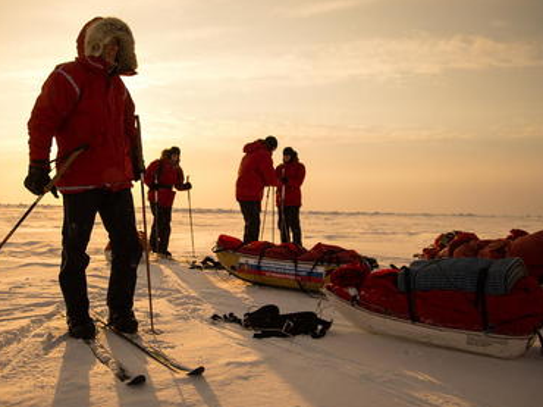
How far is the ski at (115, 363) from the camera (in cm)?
257.3
